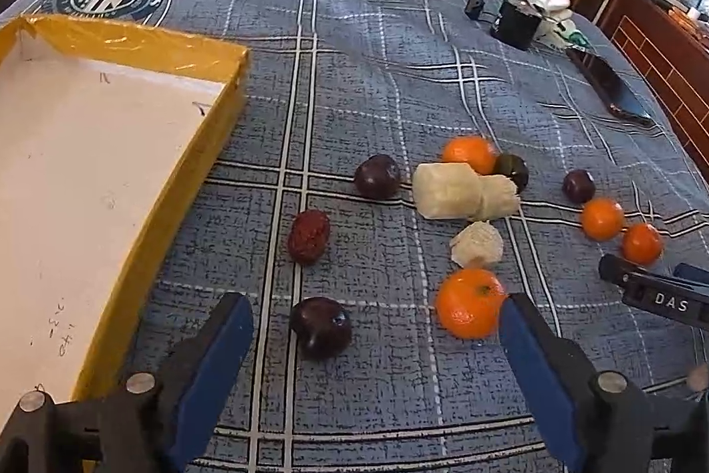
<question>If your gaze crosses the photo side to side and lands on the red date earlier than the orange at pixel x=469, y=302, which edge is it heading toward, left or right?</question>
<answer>right</answer>
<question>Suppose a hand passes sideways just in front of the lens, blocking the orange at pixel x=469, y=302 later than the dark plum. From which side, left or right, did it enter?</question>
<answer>left</answer>
